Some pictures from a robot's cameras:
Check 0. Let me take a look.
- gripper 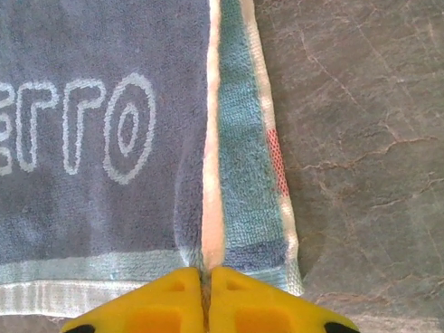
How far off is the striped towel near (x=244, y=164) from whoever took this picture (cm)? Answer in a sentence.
The z-distance from the camera to the striped towel near (x=244, y=164) is 14.5 cm.
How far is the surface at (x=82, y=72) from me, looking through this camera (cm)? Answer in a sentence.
By my estimate, the surface at (x=82, y=72) is 16.9 cm from the camera.
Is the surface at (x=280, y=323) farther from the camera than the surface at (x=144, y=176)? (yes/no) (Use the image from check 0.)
no
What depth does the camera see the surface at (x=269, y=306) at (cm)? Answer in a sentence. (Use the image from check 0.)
From where the picture was taken, the surface at (x=269, y=306) is about 7.3 cm away.
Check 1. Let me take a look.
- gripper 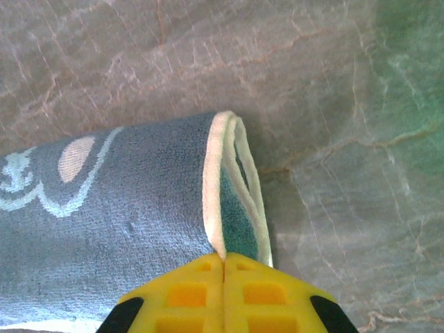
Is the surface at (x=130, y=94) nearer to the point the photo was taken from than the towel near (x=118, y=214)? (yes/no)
no
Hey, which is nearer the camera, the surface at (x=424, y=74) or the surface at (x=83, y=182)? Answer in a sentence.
Weighing the surface at (x=424, y=74) against the surface at (x=83, y=182) for camera distance, the nearer is the surface at (x=424, y=74).
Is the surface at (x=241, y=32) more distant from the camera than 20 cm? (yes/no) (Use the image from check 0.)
no
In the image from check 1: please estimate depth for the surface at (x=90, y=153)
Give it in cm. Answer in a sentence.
The camera sees the surface at (x=90, y=153) at a depth of 13.6 cm.
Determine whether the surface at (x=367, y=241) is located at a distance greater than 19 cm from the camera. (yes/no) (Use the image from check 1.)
no
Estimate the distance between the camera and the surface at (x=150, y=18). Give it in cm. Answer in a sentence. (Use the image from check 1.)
The photo places the surface at (x=150, y=18) at a depth of 13.9 cm.
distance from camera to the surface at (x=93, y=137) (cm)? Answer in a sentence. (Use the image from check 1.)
The surface at (x=93, y=137) has a depth from the camera of 14.0 cm.
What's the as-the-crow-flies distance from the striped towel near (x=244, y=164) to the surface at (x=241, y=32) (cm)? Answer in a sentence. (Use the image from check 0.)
Measured point to point, the striped towel near (x=244, y=164) and the surface at (x=241, y=32) are 5.4 cm apart.
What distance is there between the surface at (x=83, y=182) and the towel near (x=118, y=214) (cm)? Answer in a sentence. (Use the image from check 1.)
Measured point to point, the surface at (x=83, y=182) and the towel near (x=118, y=214) are 2.8 cm apart.
